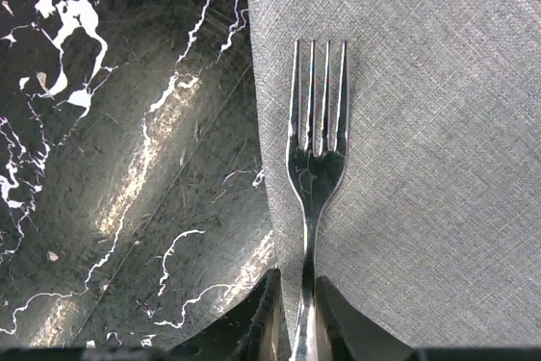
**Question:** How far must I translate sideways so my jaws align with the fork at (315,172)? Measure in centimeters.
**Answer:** Right by 0.8 cm

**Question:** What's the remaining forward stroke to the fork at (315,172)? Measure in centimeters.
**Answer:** 2.8 cm

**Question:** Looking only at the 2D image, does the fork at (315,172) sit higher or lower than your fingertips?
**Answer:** Higher

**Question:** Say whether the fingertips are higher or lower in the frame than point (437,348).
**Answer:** Higher

